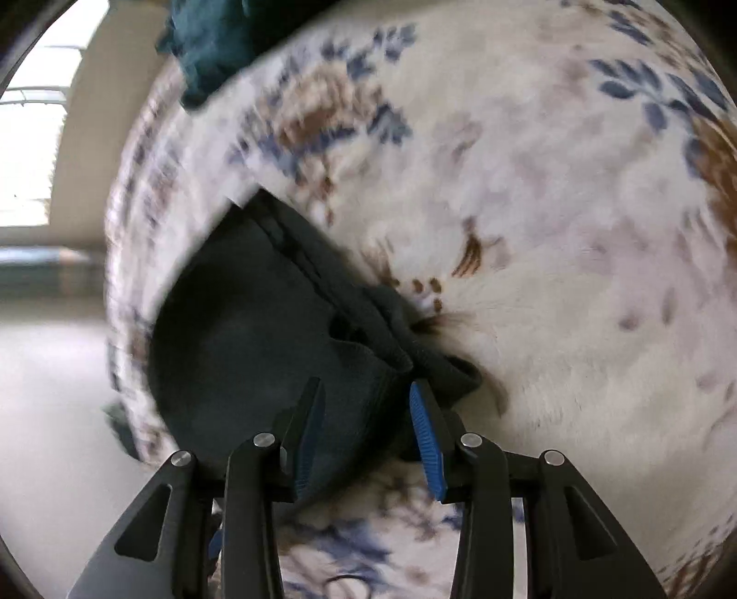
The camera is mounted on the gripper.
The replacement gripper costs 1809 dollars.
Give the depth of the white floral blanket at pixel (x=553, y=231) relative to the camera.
131 millimeters
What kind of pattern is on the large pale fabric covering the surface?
It has a floral pattern of flowers and leaves.
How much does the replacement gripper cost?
The replacement gripper costs 1809 dollars.
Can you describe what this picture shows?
A two-fingered gripper is reaching for a dark piece of folded cloth lying on a patterned fabric, with more dark cloth at the top edge and a bright window at the upper left.
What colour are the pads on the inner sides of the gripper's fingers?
The pads are blue.
